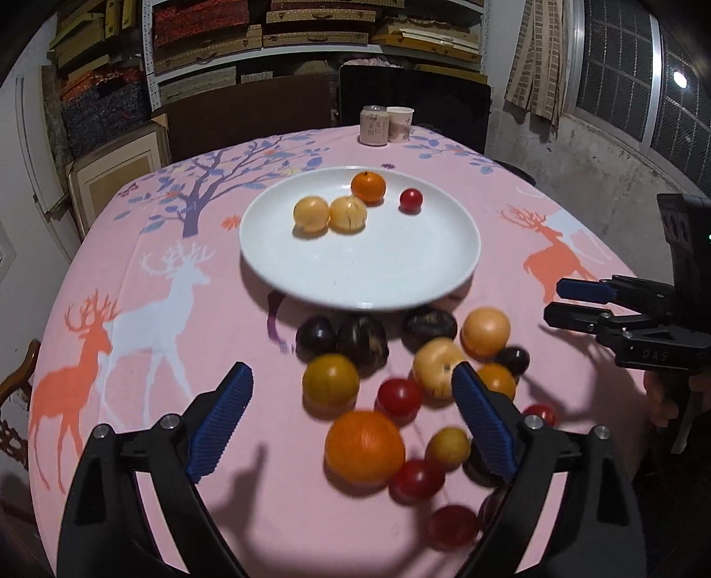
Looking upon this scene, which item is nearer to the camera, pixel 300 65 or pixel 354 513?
pixel 354 513

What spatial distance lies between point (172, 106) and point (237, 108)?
34.1 centimetres

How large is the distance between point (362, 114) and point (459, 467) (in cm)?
63.1

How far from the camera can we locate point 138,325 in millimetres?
209

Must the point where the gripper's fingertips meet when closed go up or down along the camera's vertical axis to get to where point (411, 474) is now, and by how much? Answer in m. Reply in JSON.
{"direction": "down", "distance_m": 0.067}

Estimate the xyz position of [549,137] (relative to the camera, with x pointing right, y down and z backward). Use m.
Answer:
(1.135, -0.890, -1.065)

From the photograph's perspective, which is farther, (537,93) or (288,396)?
(537,93)

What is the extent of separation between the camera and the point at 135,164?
0.893 metres

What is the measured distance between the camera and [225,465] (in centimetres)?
14.0

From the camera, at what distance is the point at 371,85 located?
1.057 metres

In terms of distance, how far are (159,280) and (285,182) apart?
0.647 ft

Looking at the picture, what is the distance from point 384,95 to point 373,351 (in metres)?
1.395

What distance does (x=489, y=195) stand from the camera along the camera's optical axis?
1.326ft

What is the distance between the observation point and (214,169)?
470 mm

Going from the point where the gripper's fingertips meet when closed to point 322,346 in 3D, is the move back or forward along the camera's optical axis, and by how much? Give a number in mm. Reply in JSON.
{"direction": "forward", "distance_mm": 59}

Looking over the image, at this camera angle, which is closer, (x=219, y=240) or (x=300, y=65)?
(x=219, y=240)

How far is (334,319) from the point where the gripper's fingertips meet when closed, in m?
0.089

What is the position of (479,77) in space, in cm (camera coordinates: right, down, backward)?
(79.7, -134.1, -116.4)

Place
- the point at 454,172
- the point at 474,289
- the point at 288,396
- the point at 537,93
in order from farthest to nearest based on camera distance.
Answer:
the point at 537,93, the point at 454,172, the point at 474,289, the point at 288,396

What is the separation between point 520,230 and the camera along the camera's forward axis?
34.0cm

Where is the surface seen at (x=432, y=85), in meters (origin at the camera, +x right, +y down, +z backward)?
(0.442, -1.137, -1.129)

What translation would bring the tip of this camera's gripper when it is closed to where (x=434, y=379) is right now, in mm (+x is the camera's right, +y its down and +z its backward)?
(55, 22, -36)

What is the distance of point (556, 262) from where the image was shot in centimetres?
29.4

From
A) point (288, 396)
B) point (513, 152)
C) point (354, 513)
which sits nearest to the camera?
point (354, 513)

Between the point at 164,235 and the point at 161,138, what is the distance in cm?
107.2

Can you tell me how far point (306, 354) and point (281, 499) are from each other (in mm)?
106

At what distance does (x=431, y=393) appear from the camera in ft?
0.552
